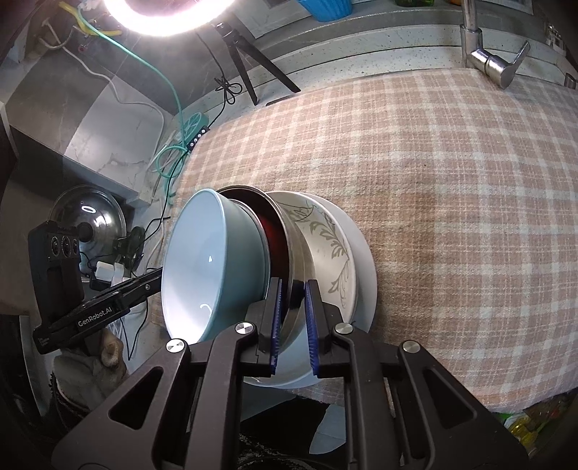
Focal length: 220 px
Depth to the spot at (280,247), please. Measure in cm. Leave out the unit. 13.1
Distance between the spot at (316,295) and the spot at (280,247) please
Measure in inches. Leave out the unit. 1.6
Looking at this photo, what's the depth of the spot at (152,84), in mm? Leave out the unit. 449
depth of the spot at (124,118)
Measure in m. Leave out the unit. 0.448
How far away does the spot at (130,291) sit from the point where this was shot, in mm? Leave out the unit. 135
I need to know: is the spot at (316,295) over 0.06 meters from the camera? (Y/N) Y.
